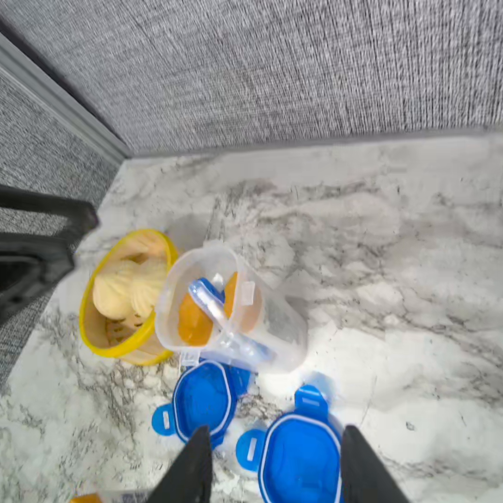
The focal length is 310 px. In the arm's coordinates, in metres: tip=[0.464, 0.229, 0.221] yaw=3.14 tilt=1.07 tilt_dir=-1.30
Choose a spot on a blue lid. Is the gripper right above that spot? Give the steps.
Blue lid: at (210, 388)
Spot straight below the gripper: (391, 462)
Gap right in the picture ≈ -0.189 m
Gap up in the picture ≈ 0.069 m
Picture right, in the arm's axes = (cos(yaw), sin(yaw)) = (cos(3.14), sin(3.14)) = (-1.000, 0.002)
Picture up, in the arm's axes = (-sin(yaw), cos(yaw)) = (-0.002, -1.000)
Move = gap right * picture right + gap up * picture up = -0.189 * (-1.000, 0.002) + 0.069 * (-0.002, -1.000) = (0.189, -0.069) m
New position = tip + move = (0.464, 0.229) + (0.189, -0.069) = (0.653, 0.160) m
Distance to move = sqrt(0.189^2 + (-0.069)^2) = 0.201 m
Lined up (within 0.02 m)? 0.201 >= 0.02, so no
